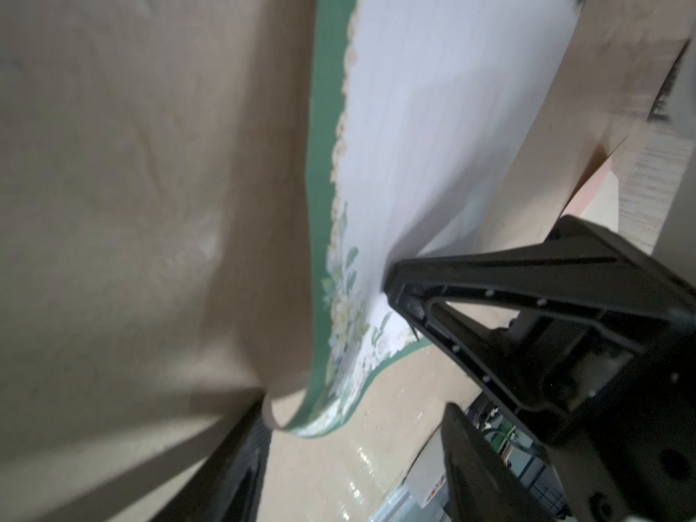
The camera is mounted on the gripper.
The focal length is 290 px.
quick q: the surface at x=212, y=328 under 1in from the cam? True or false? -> False
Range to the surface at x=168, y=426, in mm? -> Estimated at 77mm.
